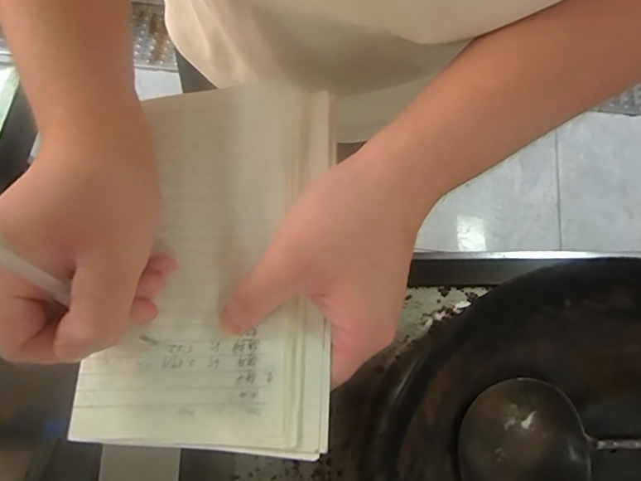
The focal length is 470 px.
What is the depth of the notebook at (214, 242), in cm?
25.6
